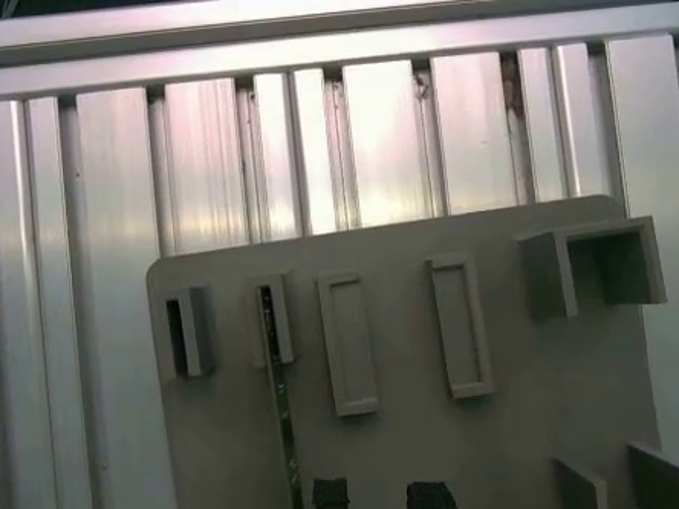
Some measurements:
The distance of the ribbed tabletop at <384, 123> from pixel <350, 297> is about 0.080m.
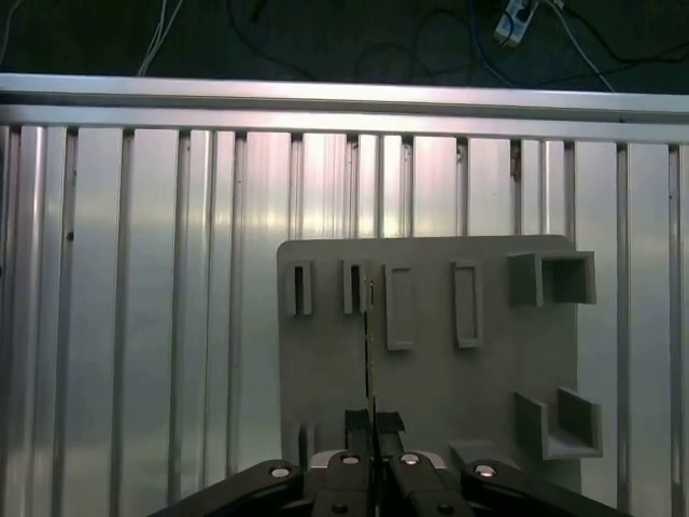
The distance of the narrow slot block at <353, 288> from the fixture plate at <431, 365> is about 0.076m.
